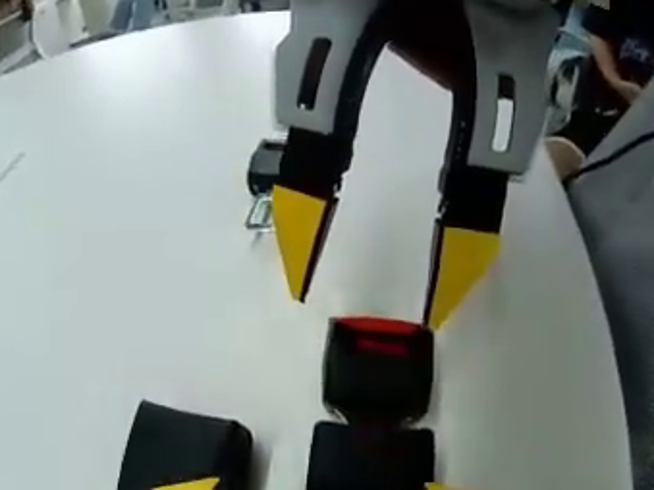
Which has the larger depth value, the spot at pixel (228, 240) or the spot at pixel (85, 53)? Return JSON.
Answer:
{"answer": "spot at pixel (85, 53)"}
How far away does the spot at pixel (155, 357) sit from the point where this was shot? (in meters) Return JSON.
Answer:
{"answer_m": 0.211}
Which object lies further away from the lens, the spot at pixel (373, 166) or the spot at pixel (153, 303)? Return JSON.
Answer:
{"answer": "spot at pixel (373, 166)"}
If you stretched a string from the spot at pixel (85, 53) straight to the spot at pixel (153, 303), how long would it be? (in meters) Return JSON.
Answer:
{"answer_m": 0.650}
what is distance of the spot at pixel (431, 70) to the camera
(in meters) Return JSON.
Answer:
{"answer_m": 0.160}
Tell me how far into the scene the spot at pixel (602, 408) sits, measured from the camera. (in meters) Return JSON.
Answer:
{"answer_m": 0.182}
